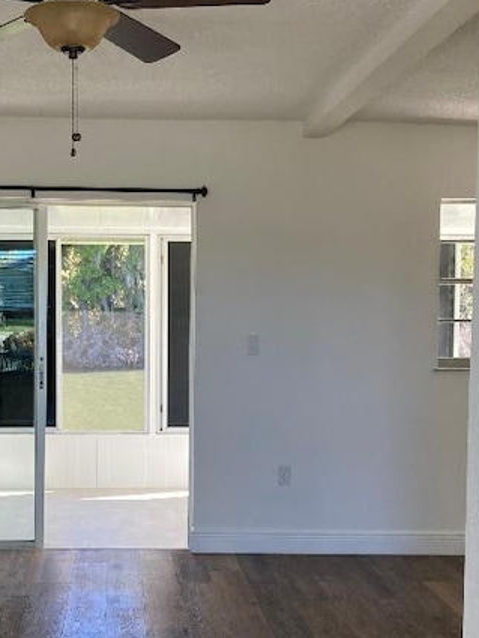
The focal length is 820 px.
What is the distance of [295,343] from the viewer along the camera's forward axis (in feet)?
15.7

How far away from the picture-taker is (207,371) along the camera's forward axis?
4.73 m

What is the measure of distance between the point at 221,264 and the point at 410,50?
6.14 ft

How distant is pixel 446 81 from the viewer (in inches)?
157

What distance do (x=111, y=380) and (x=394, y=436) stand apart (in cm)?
278

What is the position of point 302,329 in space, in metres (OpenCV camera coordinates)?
(0.36, 0.07, 4.80)

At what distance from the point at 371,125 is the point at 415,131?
25 centimetres

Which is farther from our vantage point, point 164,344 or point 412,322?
point 164,344

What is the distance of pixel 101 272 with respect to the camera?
6.83 metres

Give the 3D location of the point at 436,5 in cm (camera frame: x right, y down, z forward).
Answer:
(63, -101, 281)

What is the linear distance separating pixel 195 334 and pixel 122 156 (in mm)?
1090

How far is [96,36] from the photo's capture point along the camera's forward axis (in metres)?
2.33

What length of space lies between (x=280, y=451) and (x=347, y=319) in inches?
33.8

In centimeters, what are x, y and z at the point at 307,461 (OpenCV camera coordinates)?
(39, 83, 479)

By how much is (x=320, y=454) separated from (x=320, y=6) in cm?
262

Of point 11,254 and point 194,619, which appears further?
point 11,254

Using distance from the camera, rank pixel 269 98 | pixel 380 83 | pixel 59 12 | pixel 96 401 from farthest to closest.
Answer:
1. pixel 96 401
2. pixel 269 98
3. pixel 380 83
4. pixel 59 12

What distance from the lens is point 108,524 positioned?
17.6 ft

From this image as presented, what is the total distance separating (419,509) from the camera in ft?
16.0

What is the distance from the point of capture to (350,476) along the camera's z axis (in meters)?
4.82

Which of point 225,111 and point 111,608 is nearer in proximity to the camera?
point 111,608

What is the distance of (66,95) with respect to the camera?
4.11 m

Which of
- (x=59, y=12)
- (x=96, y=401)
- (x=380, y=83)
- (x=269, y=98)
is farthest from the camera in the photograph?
(x=96, y=401)
